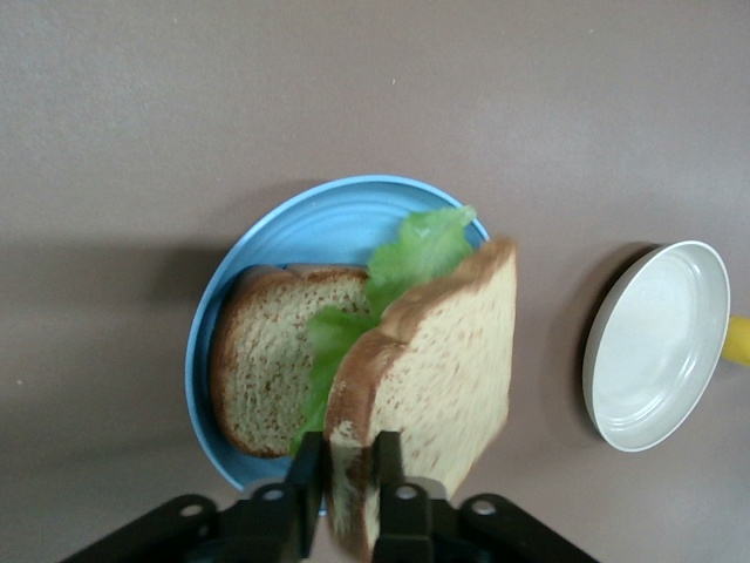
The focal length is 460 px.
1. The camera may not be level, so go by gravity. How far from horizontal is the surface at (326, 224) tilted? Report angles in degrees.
20
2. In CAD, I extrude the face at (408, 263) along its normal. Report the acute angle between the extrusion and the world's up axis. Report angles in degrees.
64
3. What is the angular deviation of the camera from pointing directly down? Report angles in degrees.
30
